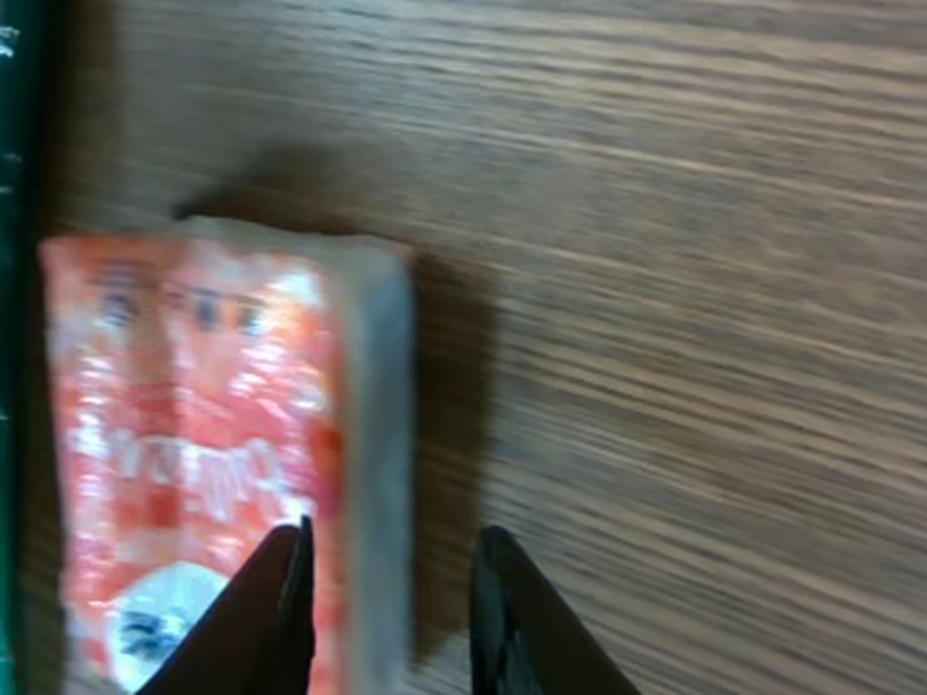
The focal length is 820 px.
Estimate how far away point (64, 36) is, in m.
0.150
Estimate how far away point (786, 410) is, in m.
0.103
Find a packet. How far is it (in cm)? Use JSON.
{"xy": [228, 342], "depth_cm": 11.0}
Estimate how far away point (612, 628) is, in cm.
11.7
